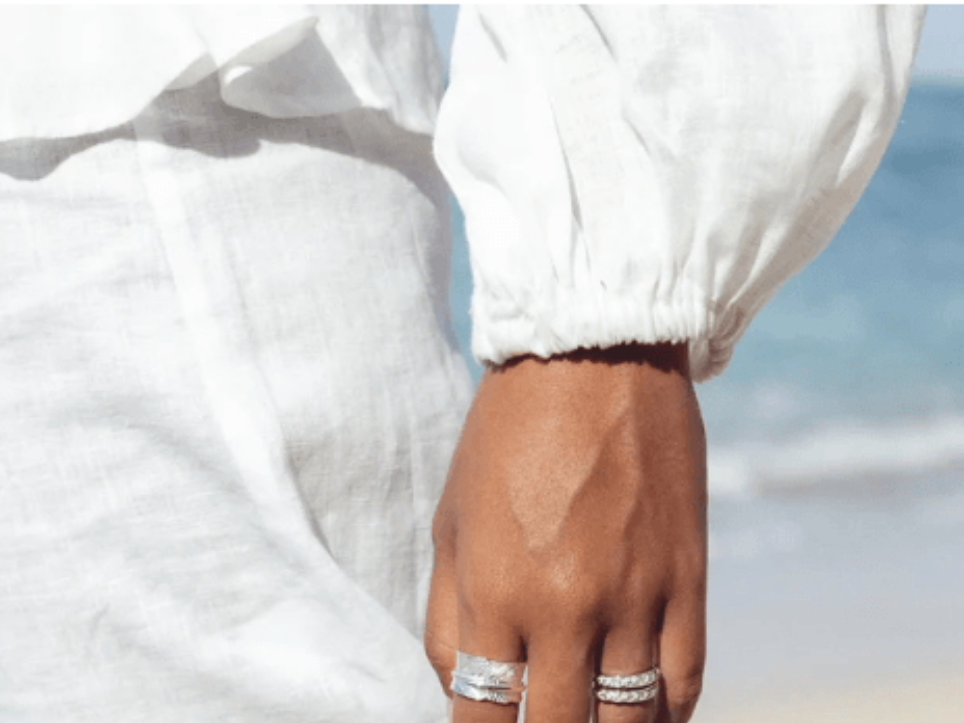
Prompt: What would the silver ring at pixel x=489, y=680 measure tip to tip? (in cm) A rough figure will do. Reply in plain English.
Response: It comes to about 2cm.

Prompt: Estimate how far from the lens the silver ring at pixel x=489, y=680 is. (in cm) A rough figure will do. Reply in plain English.
Response: 65cm, roughly.

